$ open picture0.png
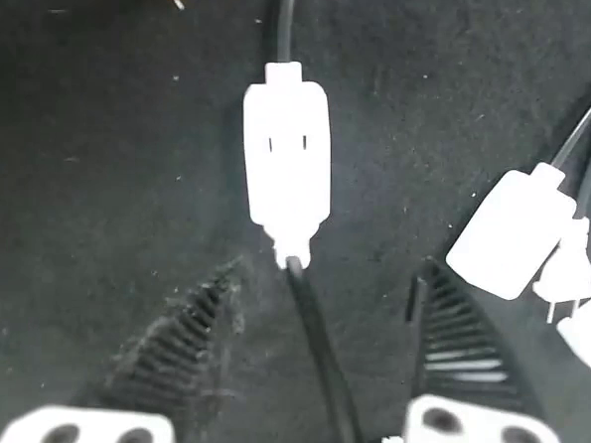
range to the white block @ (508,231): 7.5 inches
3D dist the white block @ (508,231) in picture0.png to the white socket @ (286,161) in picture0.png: 4.0 inches
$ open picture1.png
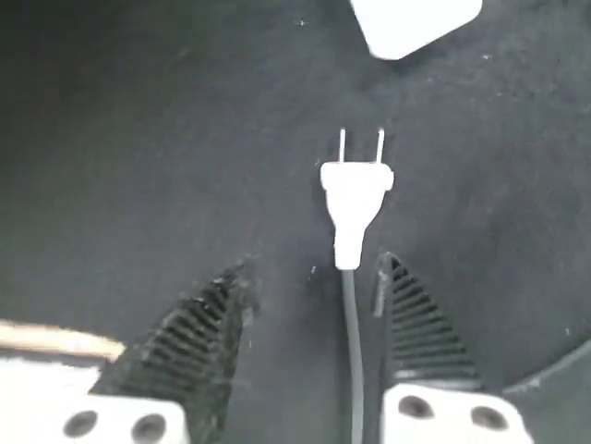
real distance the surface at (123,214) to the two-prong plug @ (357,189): 3.3 inches
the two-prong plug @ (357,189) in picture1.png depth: 5.7 inches
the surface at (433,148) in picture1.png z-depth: 5.9 inches
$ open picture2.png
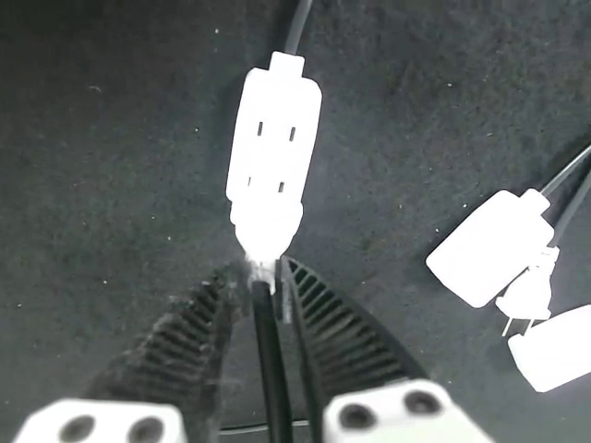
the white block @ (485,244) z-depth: 7.5 inches
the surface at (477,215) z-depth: 7.6 inches
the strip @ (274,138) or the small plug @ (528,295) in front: The strip
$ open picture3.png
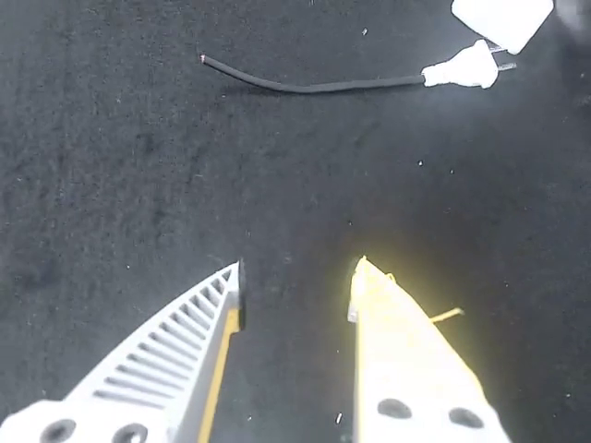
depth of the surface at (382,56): 9.9 inches
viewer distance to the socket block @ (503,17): 9.7 inches
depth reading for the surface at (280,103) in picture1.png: 5.6 inches
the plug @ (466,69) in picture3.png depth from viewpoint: 9.5 inches
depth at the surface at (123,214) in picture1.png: 6.0 inches
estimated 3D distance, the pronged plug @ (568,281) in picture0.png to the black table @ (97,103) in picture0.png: 8.5 inches
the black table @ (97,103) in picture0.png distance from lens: 6.3 inches
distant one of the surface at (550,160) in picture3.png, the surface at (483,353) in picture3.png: The surface at (550,160) in picture3.png
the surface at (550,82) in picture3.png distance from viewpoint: 9.8 inches
